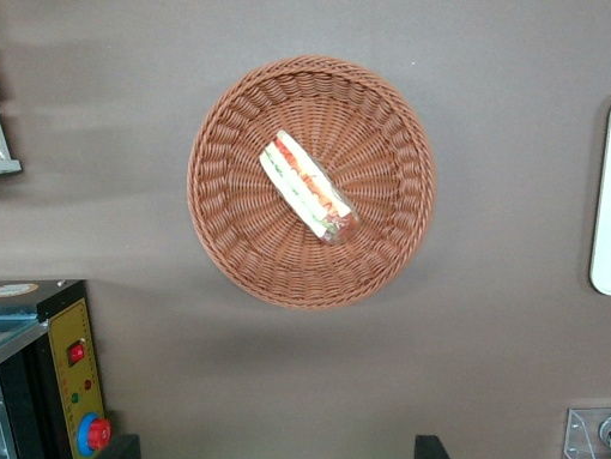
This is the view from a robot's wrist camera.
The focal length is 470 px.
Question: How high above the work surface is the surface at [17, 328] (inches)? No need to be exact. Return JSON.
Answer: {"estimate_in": 5}

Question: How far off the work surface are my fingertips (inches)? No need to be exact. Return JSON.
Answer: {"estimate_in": 19}

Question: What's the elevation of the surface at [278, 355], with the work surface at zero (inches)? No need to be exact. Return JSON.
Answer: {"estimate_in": 0}

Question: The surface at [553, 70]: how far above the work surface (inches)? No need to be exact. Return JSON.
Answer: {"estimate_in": 0}

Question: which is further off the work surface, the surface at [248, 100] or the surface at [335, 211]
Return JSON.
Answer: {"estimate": "surface at [335, 211]"}

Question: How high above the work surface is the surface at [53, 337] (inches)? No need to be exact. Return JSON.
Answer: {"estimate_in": 4}

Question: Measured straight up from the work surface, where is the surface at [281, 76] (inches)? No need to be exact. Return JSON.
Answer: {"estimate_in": 2}

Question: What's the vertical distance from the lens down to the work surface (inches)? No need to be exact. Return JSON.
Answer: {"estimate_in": 24}

